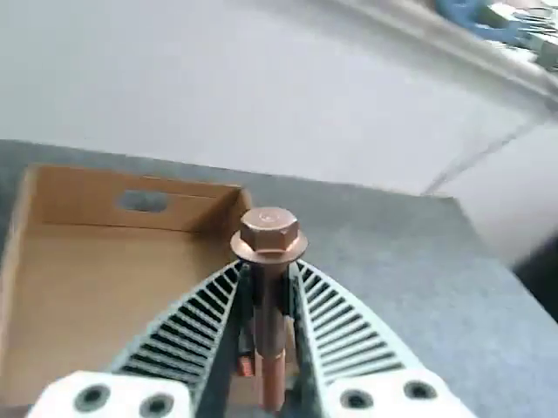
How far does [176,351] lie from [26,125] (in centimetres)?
40.4

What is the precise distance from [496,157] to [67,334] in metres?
0.728

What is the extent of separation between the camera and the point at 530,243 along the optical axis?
1.068 meters

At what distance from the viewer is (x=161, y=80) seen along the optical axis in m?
0.412

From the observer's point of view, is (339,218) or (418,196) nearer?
(339,218)

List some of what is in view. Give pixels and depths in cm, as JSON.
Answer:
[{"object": "bolt", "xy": [268, 239], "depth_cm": 11.4}]

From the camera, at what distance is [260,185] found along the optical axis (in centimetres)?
53.9

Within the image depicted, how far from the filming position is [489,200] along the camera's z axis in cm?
82.9

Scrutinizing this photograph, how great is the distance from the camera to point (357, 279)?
0.469 metres

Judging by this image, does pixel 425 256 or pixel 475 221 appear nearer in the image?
pixel 425 256

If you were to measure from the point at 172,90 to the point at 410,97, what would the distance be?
323mm

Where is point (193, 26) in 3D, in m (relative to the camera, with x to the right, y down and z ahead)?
(-0.083, -0.178, 0.385)

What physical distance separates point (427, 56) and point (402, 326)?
0.340 m

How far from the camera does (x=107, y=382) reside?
0.241 feet

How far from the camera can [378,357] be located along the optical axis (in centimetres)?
8.4

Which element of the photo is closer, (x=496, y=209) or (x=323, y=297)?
(x=323, y=297)

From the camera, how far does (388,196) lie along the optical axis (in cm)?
67.8

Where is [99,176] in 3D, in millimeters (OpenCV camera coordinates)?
(-149, -27, 328)
